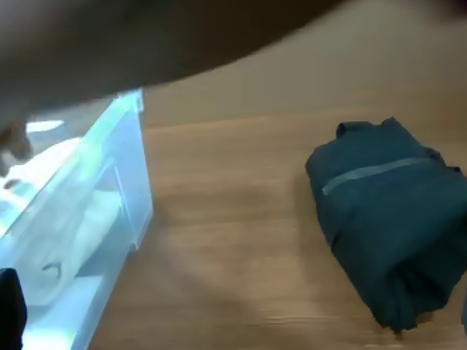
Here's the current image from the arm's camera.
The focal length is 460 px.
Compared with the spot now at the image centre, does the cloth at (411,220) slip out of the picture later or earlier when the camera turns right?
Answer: later
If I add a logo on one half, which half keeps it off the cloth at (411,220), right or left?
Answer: left
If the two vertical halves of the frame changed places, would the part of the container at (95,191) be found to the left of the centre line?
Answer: no
